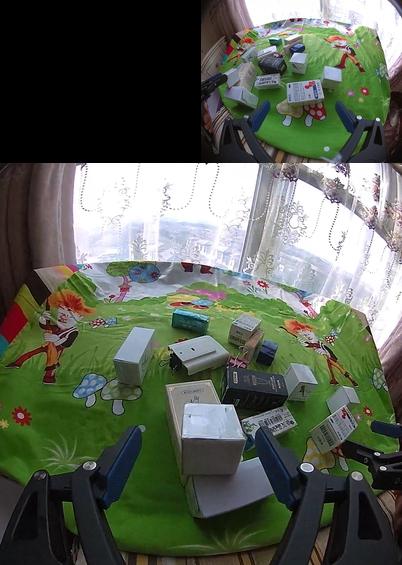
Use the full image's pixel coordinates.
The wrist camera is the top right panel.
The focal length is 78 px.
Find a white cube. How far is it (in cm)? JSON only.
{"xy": [298, 64], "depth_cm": 19.0}
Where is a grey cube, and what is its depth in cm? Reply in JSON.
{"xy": [331, 76], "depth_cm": 15.0}
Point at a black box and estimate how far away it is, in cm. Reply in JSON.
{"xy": [272, 65], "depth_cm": 19.6}
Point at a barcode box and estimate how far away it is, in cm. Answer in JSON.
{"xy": [267, 81], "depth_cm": 18.5}
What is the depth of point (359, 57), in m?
0.244
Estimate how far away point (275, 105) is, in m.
0.170
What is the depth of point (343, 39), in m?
0.333
